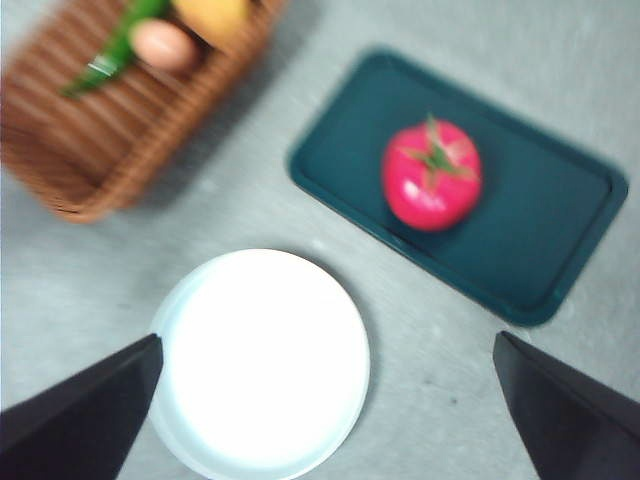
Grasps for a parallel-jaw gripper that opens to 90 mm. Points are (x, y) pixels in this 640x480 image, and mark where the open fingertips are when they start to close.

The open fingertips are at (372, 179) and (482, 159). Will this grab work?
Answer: Yes

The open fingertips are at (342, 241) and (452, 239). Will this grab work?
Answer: No

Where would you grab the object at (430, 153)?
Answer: [[375, 171], [487, 190]]

